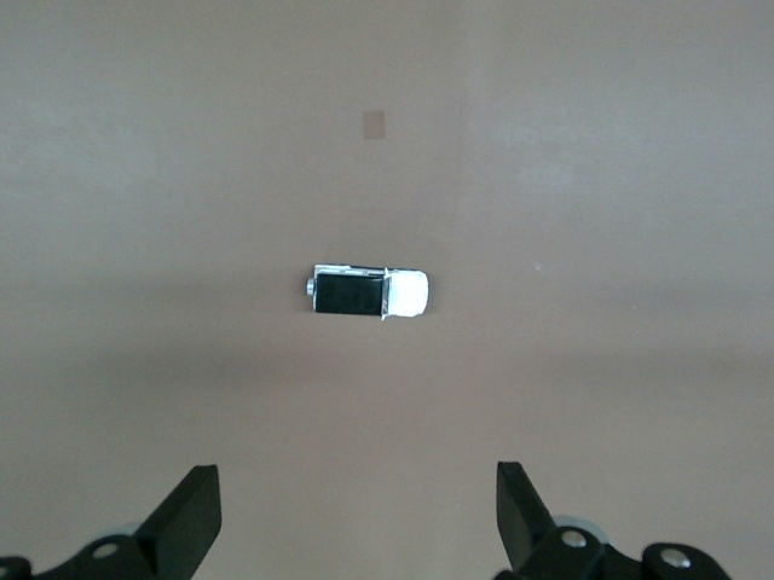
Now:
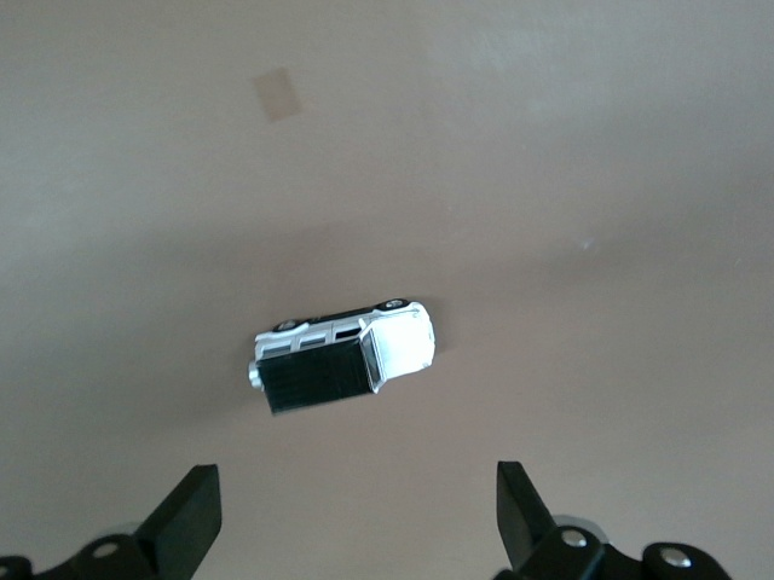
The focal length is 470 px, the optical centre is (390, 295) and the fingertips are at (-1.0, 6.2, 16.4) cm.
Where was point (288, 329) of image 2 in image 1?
[337, 265]
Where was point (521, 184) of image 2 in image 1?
[506, 217]
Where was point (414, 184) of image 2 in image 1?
[439, 198]
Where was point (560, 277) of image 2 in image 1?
[517, 283]
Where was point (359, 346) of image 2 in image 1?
[382, 282]
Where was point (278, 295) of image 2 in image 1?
[334, 246]
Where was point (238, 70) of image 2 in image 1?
[355, 104]
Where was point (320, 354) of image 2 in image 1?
[357, 280]
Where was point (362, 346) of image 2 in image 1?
[383, 283]
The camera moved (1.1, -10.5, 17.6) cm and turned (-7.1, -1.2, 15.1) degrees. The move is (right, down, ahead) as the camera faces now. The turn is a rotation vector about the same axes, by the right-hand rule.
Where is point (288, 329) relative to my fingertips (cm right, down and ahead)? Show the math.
Same point in image 1: (337, 265)
Lens distortion: small
With the camera's turn undone = (337, 265) rotated by (7.1, 1.2, -15.1) degrees = (332, 220)
Parallax in y = 220 - 329 = -109 px
Pixels from centre = 220 - 295 = -75 px
Depth = (focal length * move down - pixels from centre * move ahead) / parallax = (470 * (-10.5) - (-75) * 17.6) / (-109) = (-4935 - (-1320)) / (-109) = -3615 / (-109) = 33.2 cm
Right of the camera = (x - centre x) * depth / focal length = (288 - 390) * 33.2 / 470 = -7.2 cm
Down from the camera = (y - centre y) * depth / focal length = (329 - 295) * 33.2 / 470 = 2.4 cm
From the fingertips = (right, down, depth) - fingertips = (-7.2, 2.4, 33.2) - (-1.0, 6.2, 16.4) = (-6.2, -3.8, 16.8) cm
Between the fingers? no
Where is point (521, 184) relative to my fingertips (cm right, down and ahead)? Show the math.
Same point in image 1: (506, 217)
Lens distortion: small
With the camera's turn undone = (506, 217) rotated by (7.1, 1.2, -15.1) degrees = (487, 125)
Parallax in y = 125 - 184 = -59 px
Pixels from centre = 125 - 295 = -170 px
Depth = (focal length * move down - pixels from centre * move ahead) / parallax = (470 * (-10.5) - (-170) * 17.6) / (-59) = (-4935 - (-2992)) / (-59) = -1943 / (-59) = 32.9 cm
Right of the camera = (x - centre x) * depth / focal length = (521 - 390) * 32.9 / 470 = 9.2 cm
Down from the camera = (y - centre y) * depth / focal length = (184 - 295) * 32.9 / 470 = -7.8 cm
From the fingertips = (right, down, depth) - fingertips = (9.2, -7.8, 32.9) - (-1.0, 6.2, 16.4) = (10.2, -14.0, 16.5) cm
Between the fingers? no
